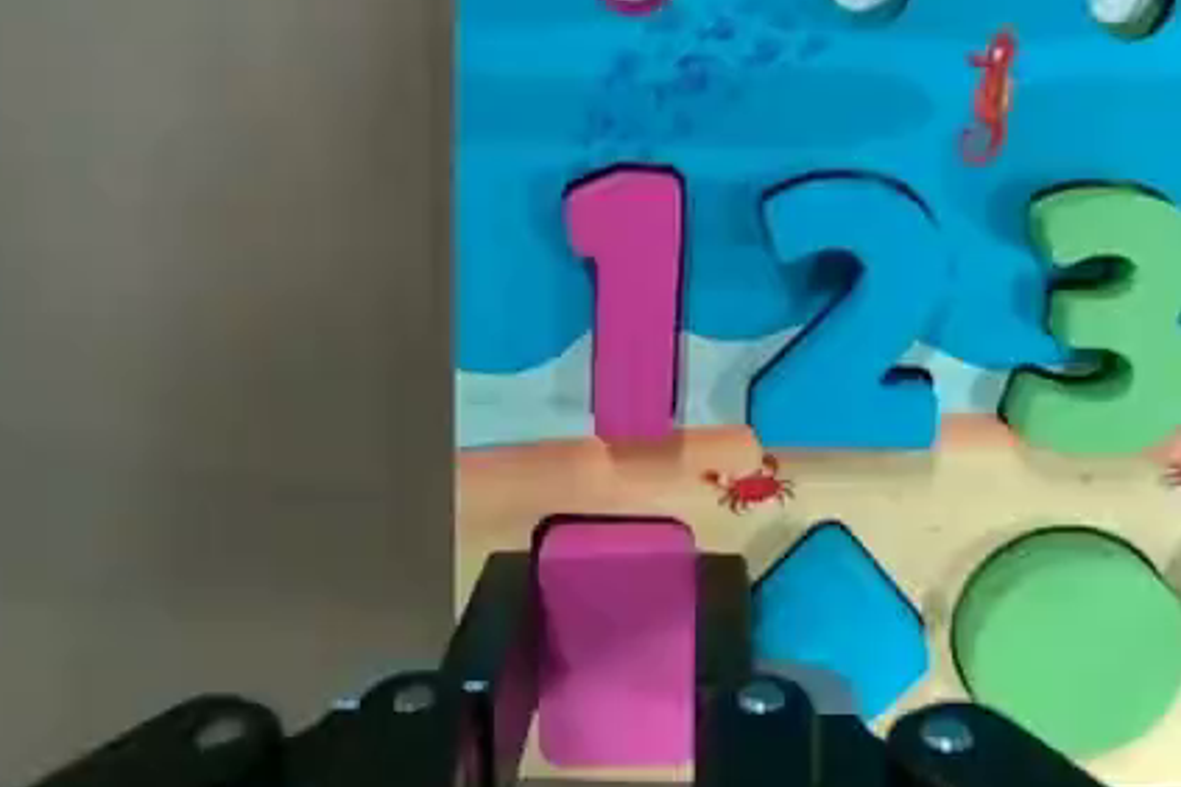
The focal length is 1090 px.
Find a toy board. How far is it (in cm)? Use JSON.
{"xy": [1012, 65], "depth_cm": 14.9}
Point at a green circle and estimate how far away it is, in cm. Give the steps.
Position in the image: (1073, 643)
Edge pixels: (974, 575), (1174, 697)
Apparent size = sqrt((1174 - 974)^2 + (697 - 575)^2) = 234 px
Actual size ≈ 3.6 cm
Depth = focal length * actual size / apparent size = 1090 * 3.6 / 234 = 16.8 cm
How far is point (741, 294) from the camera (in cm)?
15.4
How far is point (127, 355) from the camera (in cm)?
15.9
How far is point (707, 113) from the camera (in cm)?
15.0
